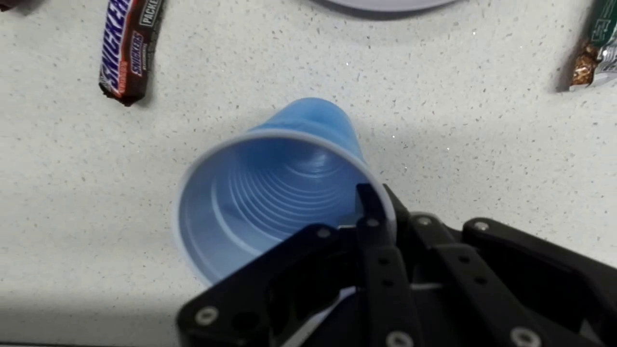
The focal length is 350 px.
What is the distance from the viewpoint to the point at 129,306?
396 millimetres

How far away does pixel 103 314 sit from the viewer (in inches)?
15.90

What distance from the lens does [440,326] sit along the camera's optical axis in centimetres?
8.2

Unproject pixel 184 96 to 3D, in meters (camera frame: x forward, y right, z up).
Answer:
(0.289, -0.105, 0.060)

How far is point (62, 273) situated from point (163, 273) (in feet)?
0.375

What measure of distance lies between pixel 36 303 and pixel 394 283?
1.571 feet

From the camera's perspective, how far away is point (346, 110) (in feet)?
0.935

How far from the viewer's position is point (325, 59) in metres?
0.269

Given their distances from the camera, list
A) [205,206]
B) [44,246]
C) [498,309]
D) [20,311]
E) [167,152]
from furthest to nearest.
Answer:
[20,311], [44,246], [167,152], [205,206], [498,309]

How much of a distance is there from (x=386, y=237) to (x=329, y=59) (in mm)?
189

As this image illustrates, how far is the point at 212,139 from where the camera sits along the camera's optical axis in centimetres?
30.4

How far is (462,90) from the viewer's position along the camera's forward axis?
27.2cm

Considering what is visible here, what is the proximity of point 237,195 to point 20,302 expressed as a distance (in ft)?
1.276

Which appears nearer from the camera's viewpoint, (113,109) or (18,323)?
(113,109)

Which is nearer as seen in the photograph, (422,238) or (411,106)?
(422,238)

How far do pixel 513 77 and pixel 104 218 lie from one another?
1.259 ft

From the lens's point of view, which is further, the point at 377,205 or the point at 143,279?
the point at 143,279

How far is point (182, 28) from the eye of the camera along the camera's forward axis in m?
0.267

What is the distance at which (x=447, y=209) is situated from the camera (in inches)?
12.47

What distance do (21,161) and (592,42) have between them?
1.559 feet

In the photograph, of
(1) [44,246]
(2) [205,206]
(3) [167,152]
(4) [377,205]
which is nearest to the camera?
(4) [377,205]

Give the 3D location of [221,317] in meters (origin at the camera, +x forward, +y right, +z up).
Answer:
(0.084, -0.021, -0.035)

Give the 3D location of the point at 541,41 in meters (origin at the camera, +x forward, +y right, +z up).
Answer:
(0.253, 0.165, 0.092)
